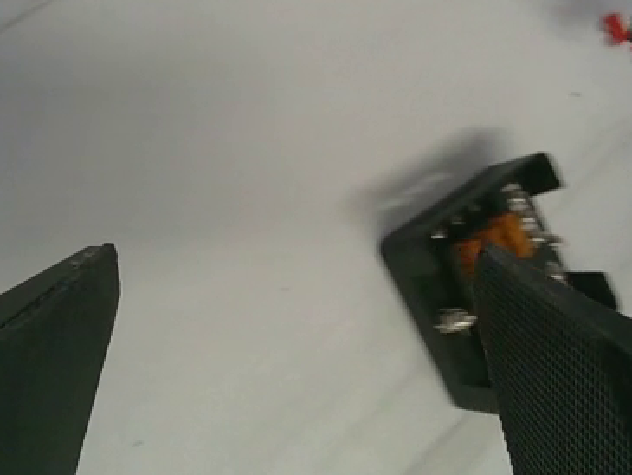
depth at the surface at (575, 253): 14.2 in
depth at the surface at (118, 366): 9.2 in
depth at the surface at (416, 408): 11.7 in
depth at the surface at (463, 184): 12.8 in
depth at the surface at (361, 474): 11.0 in
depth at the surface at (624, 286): 14.8 in
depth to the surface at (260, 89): 10.8 in
